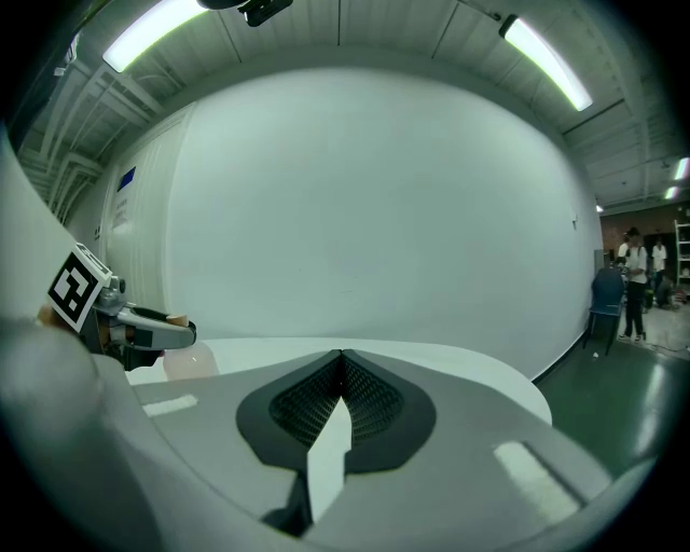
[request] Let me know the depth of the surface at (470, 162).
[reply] 21.7 inches
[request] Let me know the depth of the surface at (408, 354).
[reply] 17.0 inches
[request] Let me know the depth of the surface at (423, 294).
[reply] 22.3 inches
